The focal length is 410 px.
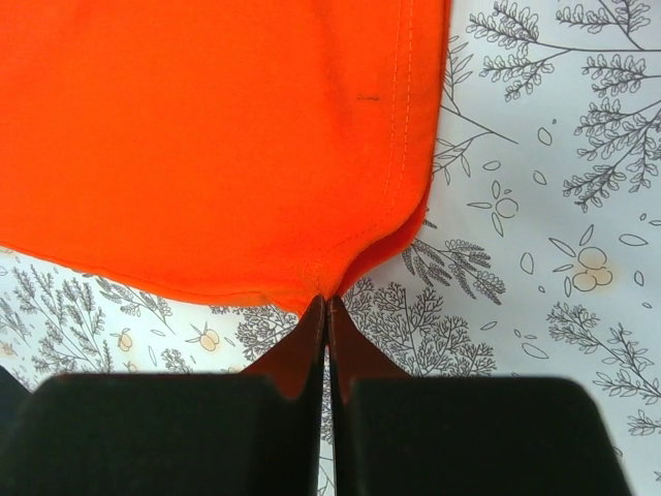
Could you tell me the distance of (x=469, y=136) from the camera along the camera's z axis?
15.9 cm

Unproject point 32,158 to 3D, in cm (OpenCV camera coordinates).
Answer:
(-17.7, -5.6, 23.8)

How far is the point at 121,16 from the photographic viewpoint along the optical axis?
195 mm

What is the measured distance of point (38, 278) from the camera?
0.277 m

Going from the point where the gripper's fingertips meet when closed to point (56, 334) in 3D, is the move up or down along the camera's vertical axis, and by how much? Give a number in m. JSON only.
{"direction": "down", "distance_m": 0.039}

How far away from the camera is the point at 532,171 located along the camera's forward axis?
154mm

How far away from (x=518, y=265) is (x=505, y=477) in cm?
15.0

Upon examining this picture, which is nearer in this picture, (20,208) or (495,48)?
(495,48)

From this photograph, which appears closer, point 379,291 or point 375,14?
point 375,14

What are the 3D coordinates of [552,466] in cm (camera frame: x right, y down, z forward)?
(1.6, 1.5, 2.9)

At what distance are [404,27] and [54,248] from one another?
0.239 metres

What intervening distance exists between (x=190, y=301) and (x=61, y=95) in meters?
0.133

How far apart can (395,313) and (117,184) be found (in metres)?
0.164

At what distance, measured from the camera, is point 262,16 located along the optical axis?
17.1 centimetres

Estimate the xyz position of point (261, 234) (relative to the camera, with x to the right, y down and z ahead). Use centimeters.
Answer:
(-3.4, -0.9, 19.7)

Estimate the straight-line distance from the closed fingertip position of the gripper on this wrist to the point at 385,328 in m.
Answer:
0.054

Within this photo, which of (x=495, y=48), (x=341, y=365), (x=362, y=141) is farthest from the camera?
(x=362, y=141)

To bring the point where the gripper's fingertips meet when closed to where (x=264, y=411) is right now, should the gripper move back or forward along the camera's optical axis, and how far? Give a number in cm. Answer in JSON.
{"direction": "back", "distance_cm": 11.1}

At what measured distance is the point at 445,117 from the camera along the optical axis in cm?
16.0

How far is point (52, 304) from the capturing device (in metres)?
0.279

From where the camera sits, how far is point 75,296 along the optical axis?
0.268m

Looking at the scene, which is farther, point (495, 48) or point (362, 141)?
point (362, 141)

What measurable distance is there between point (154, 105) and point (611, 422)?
0.252 meters

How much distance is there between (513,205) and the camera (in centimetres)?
15.9

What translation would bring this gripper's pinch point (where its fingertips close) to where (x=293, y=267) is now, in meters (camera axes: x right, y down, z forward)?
(-0.016, -0.012, 0.041)

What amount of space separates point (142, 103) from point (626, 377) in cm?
25.1

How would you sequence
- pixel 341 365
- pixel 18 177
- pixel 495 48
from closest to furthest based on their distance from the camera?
pixel 341 365
pixel 495 48
pixel 18 177
